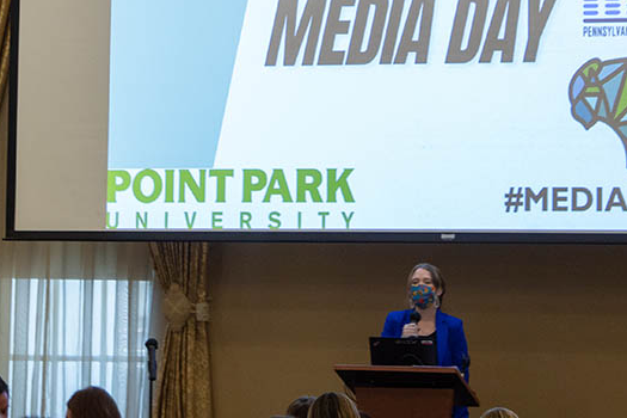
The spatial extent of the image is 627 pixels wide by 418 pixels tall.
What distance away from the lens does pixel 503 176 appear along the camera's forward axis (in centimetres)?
766

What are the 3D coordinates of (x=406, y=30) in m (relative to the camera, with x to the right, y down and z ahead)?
(0.47, -0.90, 7.76)

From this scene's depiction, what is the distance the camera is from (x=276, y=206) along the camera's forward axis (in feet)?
25.7

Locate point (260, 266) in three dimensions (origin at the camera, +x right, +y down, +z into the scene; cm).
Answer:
(-29, 32, 862)

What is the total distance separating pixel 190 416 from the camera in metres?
8.51

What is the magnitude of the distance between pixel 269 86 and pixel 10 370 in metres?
2.37

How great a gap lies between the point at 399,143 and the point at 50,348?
2.48 m

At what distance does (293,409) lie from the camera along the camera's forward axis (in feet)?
18.5

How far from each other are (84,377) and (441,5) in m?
2.97

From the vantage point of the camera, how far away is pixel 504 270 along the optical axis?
833 centimetres

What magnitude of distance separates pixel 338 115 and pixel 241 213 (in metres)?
0.70

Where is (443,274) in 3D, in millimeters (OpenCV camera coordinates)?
(695, 346, 8406)

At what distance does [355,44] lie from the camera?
7819 millimetres

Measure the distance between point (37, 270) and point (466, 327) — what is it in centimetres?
247

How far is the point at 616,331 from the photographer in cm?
824

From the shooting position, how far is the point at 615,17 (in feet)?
24.9

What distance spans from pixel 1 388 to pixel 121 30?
7.56ft

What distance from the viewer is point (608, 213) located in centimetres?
757
